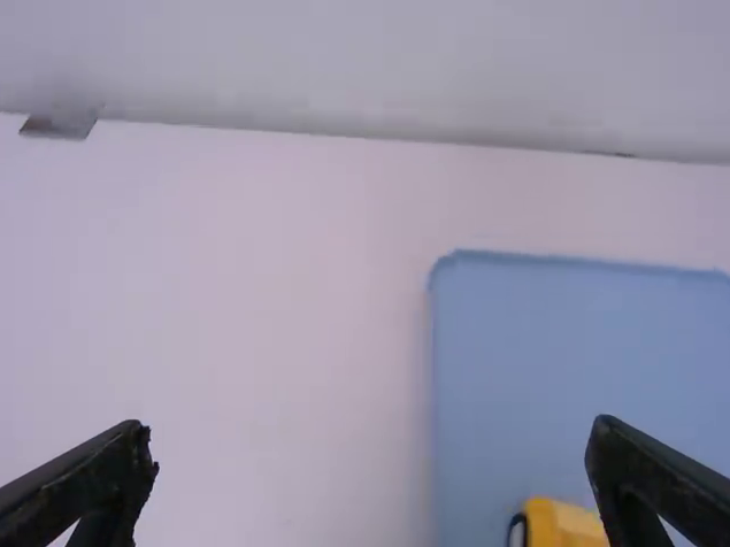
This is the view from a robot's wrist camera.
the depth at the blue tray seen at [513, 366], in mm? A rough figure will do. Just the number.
317
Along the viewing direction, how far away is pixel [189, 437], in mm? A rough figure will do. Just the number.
285
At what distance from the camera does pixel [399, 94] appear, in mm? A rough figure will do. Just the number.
435
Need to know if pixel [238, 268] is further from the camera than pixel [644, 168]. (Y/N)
N
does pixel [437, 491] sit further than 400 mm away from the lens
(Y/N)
N
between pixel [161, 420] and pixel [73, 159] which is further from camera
pixel [73, 159]
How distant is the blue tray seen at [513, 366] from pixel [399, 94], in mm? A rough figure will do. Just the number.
274
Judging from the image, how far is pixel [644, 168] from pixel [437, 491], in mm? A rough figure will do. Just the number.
373
